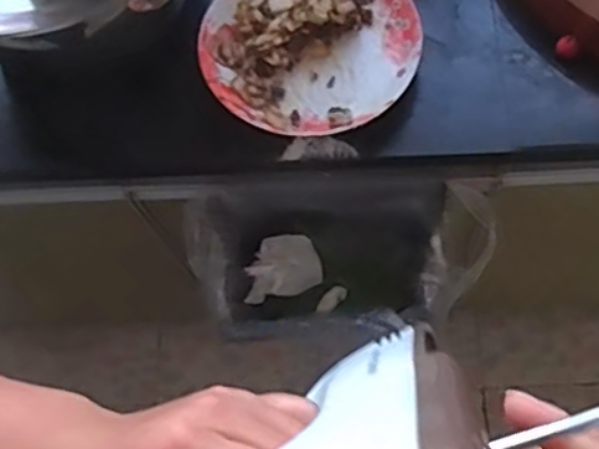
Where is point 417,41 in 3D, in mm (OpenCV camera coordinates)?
(109, -168, 640)

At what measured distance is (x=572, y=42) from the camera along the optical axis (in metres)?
0.63

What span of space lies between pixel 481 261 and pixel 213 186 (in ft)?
0.95

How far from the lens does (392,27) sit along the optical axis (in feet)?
2.17

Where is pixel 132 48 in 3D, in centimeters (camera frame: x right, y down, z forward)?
(-15.0, -16.3, 67.4)

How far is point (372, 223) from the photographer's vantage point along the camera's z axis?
30.50 inches

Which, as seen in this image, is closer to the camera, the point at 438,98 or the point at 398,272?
the point at 438,98

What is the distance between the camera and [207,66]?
2.119ft

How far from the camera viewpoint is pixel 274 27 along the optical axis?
0.64 meters

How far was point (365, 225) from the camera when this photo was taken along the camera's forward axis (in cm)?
77.7

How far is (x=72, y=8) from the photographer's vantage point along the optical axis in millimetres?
557

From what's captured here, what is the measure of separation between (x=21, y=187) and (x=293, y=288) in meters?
0.28

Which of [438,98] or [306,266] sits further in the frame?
[306,266]

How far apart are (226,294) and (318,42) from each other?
0.26 m

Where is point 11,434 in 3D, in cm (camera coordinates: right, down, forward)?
(-11.7, 8.5, 32.5)

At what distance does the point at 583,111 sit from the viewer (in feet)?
2.06

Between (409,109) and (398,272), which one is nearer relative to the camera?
(409,109)

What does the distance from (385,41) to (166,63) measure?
206mm

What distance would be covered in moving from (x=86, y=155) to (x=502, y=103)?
0.40 metres

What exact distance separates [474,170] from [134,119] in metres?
0.34

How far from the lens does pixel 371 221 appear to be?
774 mm
